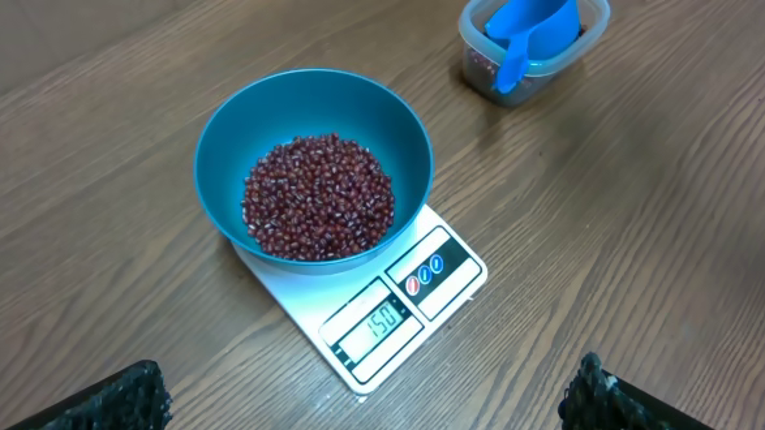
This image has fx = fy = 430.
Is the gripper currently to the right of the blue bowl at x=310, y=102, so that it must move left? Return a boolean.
true
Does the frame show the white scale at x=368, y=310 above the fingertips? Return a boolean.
true
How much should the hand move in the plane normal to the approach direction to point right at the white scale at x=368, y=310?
left: 0.005 m, down: 0.129 m
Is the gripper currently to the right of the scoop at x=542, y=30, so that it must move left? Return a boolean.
false
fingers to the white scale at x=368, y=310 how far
approx. 0.242 m
